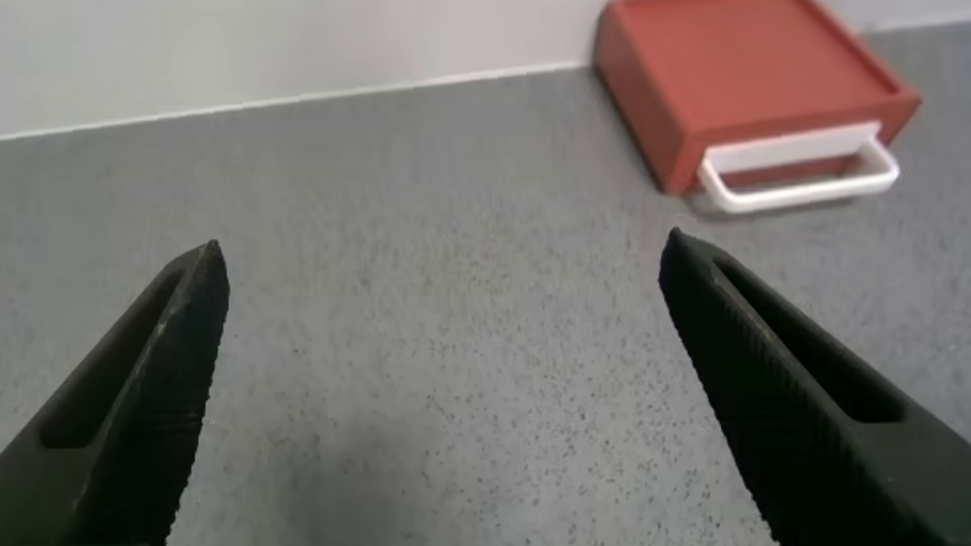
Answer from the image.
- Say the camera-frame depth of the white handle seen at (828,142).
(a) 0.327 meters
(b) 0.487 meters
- b
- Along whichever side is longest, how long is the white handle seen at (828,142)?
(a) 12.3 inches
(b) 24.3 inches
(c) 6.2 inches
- c
